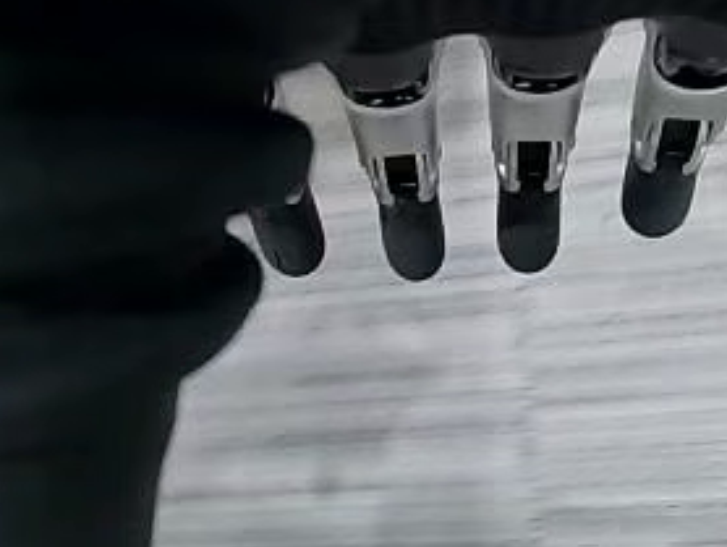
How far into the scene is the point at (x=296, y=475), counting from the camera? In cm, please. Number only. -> 63.6
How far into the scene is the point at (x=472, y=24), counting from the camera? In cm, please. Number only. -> 9.2
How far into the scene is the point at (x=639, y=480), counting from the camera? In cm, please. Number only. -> 54.9
